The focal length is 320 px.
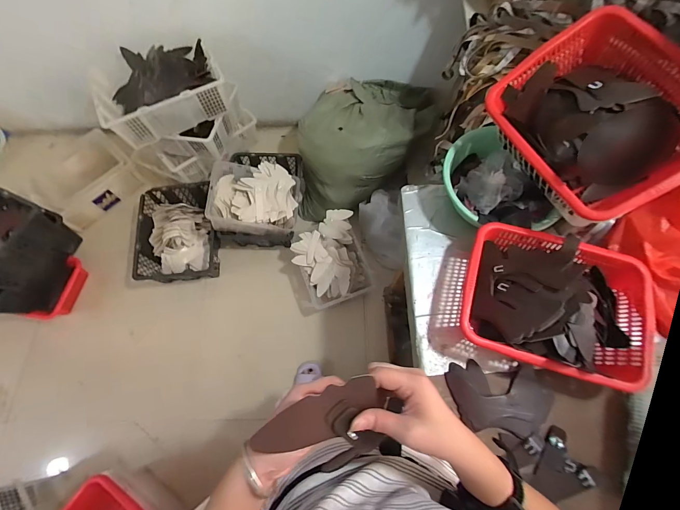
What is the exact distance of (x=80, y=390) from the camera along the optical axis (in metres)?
1.605

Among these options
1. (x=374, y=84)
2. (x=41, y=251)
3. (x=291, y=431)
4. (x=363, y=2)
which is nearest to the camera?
(x=291, y=431)

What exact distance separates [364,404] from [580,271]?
0.722 m

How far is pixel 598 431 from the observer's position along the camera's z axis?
69.8 centimetres

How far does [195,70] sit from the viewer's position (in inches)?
53.37

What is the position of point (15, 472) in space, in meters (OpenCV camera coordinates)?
(-1.397, 0.935, 1.394)

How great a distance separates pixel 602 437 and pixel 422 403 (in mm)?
653

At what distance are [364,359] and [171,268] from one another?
3.315ft

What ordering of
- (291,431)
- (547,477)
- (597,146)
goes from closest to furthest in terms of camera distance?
(291,431) → (547,477) → (597,146)

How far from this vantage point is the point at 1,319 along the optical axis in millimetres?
1523

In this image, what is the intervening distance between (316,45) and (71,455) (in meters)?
2.305

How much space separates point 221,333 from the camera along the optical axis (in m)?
1.566

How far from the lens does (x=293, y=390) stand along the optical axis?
0.362 meters

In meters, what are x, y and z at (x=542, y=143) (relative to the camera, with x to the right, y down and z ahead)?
(0.449, -0.248, 0.719)

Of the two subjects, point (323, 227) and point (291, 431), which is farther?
point (323, 227)

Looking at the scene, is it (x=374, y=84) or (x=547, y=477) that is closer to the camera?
(x=547, y=477)

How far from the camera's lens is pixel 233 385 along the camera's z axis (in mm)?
1499

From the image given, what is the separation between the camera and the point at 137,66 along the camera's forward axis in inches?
52.13

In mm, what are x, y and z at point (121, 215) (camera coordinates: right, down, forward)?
(-1178, -214, 1747)

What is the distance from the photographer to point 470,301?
71.6cm

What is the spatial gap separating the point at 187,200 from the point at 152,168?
29.4 cm

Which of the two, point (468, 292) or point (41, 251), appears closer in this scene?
point (468, 292)

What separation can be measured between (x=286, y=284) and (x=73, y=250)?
1.068 meters
